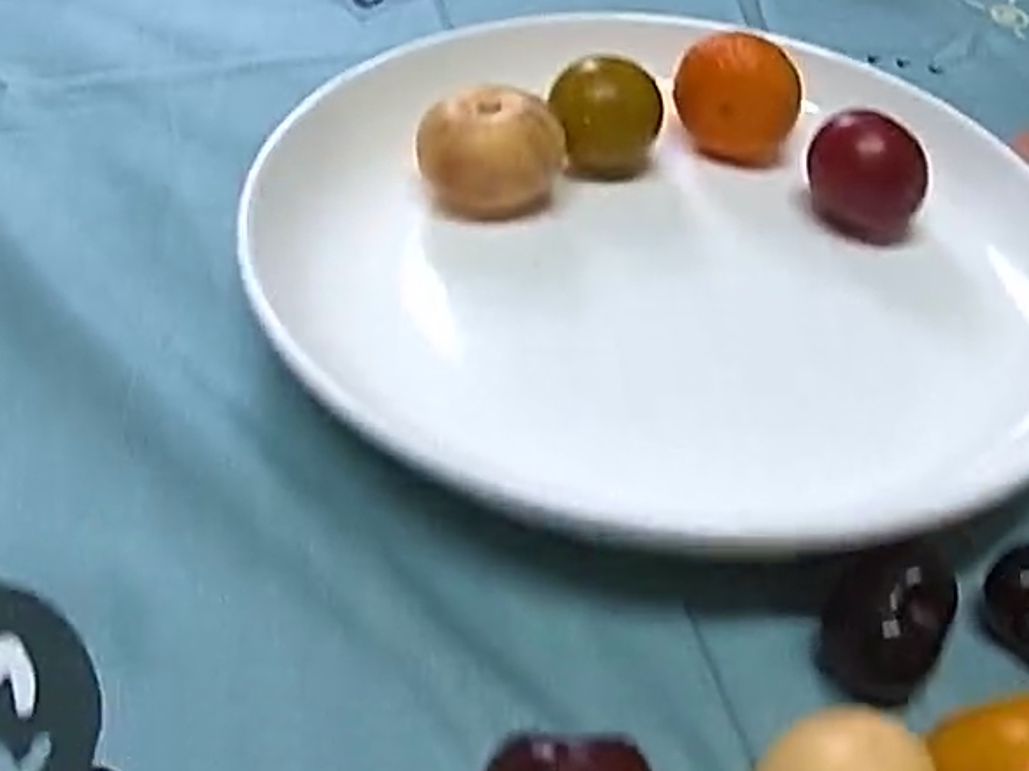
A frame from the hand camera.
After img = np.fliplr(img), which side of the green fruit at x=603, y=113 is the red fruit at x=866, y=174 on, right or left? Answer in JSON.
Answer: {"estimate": "left"}
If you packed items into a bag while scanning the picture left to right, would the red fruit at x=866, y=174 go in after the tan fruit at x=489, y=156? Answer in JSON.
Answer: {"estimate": "yes"}
